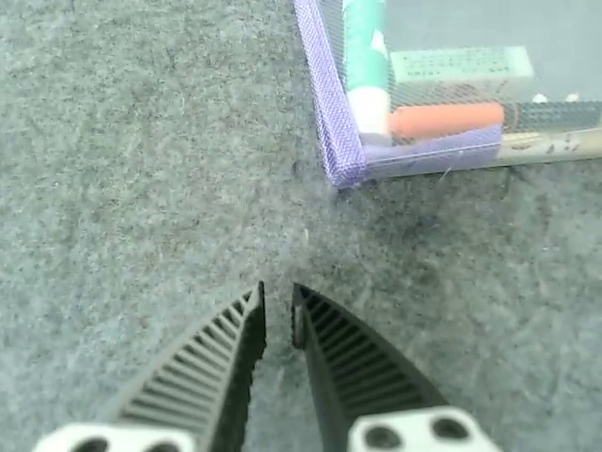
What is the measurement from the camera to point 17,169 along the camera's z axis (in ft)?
0.57

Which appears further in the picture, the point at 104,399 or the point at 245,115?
the point at 245,115

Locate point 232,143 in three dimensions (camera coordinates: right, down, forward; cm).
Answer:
(-2.8, -3.6, 18.1)

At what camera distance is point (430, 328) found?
0.525 ft

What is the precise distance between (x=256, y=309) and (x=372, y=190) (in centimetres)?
8.3

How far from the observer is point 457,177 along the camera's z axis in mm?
181

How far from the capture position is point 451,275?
167mm

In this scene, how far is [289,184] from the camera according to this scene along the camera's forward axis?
0.18m

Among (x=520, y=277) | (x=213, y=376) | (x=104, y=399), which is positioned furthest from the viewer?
(x=520, y=277)

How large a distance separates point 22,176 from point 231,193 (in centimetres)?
8.5

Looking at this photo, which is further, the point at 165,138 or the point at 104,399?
the point at 165,138

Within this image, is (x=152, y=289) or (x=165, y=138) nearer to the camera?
(x=152, y=289)

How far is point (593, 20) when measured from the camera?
8.34 inches

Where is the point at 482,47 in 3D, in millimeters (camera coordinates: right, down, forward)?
(87, -85, 202)

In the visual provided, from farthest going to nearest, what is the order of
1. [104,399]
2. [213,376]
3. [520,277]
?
[520,277], [104,399], [213,376]

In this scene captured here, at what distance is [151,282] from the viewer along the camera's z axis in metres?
0.16

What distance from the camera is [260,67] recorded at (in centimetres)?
19.5

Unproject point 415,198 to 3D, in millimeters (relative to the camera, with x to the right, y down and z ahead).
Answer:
(48, -12, 177)

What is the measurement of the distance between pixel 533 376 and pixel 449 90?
0.12 meters

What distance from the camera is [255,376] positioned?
152mm

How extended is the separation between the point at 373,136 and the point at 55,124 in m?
0.13

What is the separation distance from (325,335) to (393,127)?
0.09m

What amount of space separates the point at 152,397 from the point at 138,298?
0.08m
